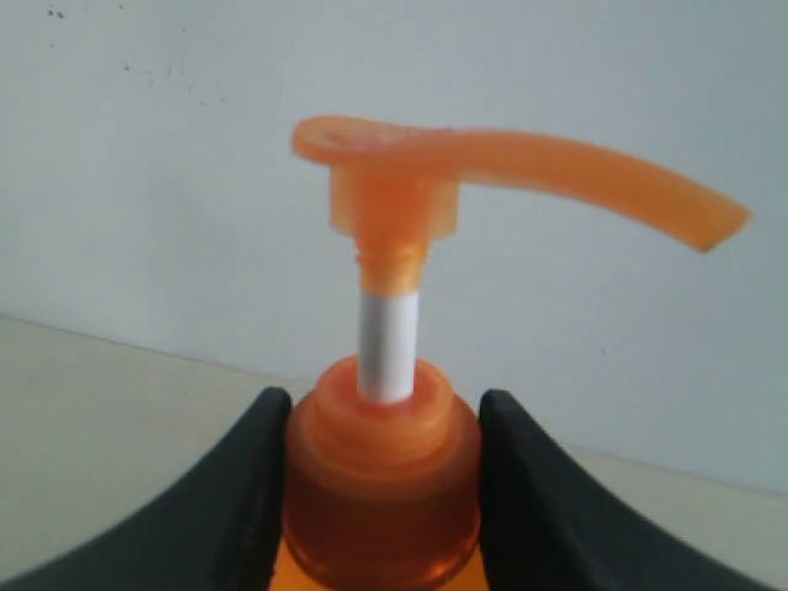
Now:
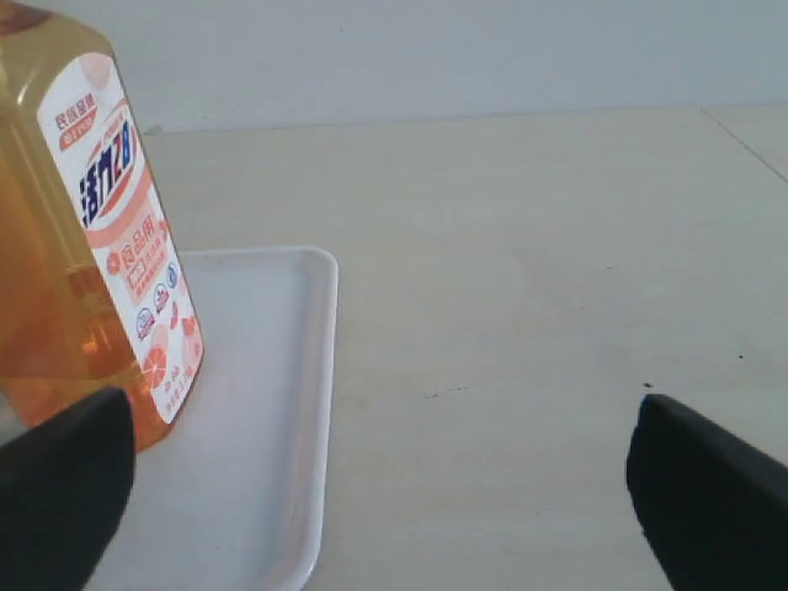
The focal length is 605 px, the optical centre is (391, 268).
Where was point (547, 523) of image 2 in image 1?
out of view
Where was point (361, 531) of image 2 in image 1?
out of view
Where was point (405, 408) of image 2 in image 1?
out of view
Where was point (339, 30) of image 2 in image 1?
[627, 365]
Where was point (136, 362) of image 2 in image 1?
out of view
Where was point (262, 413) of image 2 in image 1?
out of view
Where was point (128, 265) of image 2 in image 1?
out of view
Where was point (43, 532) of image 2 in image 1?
on the gripper
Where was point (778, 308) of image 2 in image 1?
out of view
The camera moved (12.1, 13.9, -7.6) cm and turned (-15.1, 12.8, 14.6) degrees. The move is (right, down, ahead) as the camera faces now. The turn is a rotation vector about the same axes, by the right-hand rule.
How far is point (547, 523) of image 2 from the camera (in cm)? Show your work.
Same point in image 1: out of view, so can't triangulate
Depth ≈ 26.8 cm
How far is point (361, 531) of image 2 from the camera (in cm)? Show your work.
Same point in image 1: out of view, so can't triangulate
Depth ≈ 26.8 cm
